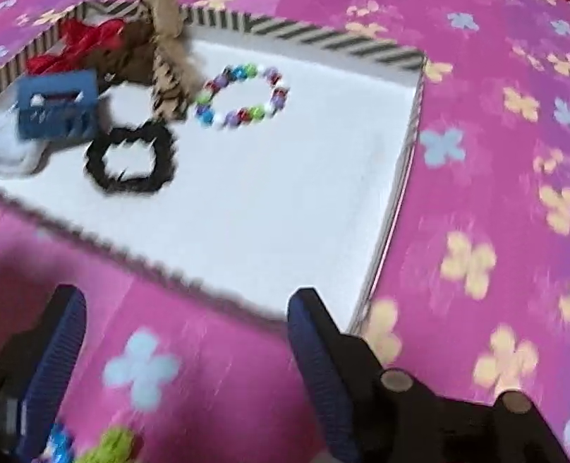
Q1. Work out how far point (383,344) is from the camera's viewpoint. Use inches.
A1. 8.5 inches.

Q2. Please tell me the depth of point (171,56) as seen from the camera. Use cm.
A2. 29.5 centimetres.

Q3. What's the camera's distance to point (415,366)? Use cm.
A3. 20.8 centimetres.

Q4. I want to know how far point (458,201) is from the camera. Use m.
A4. 0.265 metres.

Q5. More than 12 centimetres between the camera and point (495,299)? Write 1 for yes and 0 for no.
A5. 1

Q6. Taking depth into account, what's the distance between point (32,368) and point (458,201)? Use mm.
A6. 255 millimetres.

